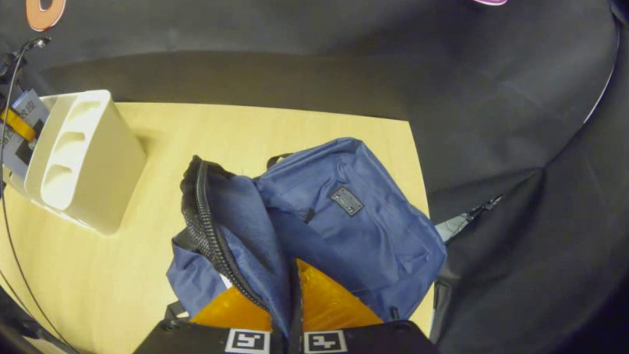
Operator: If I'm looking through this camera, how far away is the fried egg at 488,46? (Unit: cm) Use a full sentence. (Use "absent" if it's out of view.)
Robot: absent
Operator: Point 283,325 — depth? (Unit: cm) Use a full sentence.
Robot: The estimated depth of point 283,325 from the camera is 8.2 cm.
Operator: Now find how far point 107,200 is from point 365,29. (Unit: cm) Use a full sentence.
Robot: Taking depth into account, point 365,29 and point 107,200 are 52.9 cm apart.
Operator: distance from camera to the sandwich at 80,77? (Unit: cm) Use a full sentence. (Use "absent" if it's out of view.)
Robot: absent
